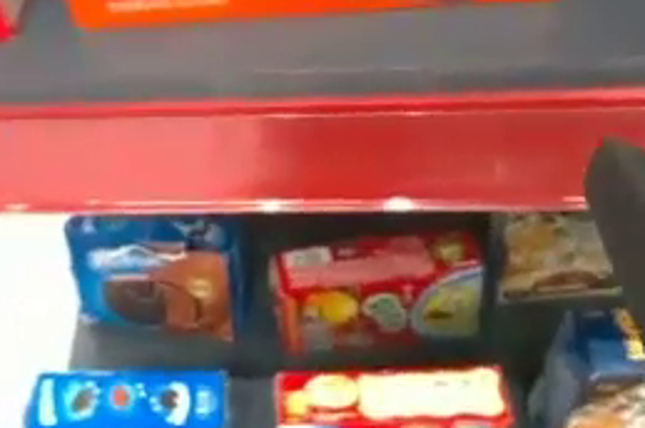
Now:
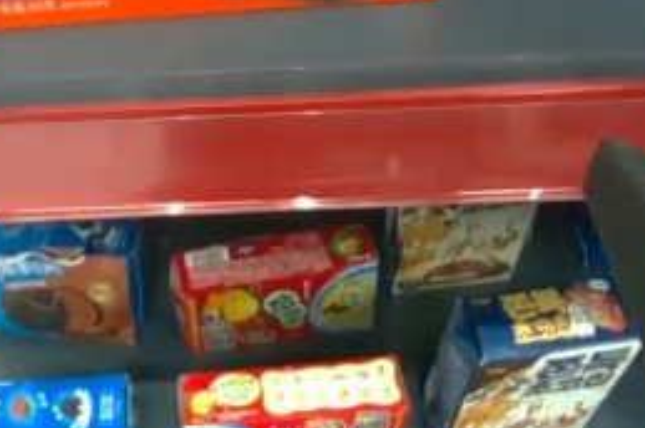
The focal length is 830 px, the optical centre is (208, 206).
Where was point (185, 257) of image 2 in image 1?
[285, 256]
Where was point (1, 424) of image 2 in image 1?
[101, 412]
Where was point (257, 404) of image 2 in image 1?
[354, 407]
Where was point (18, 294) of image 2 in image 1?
[119, 286]
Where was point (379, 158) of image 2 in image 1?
[485, 160]
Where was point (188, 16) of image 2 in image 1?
[303, 14]
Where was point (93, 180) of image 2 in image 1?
[205, 175]
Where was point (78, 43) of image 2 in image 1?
[194, 40]
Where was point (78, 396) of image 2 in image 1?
[175, 389]
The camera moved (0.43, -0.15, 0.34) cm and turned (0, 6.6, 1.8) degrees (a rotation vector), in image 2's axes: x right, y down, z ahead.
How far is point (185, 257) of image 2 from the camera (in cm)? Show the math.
In image 1: (285, 256)
Lens distortion: small
Corrected for the turn = (285, 256) rotated by (0, -6.6, -1.8) degrees = (191, 255)
Disparity in x = 191 - 185 = 6 px, too small to triangulate
Depth: about 57.7 cm
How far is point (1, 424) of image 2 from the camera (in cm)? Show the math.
In image 1: (101, 412)
Lens distortion: small
Corrected for the turn = (101, 412) rotated by (0, -6.6, -1.8) degrees = (9, 421)
Disparity in x = 9 - 1 = 8 px, too small to triangulate
Depth: about 52.3 cm
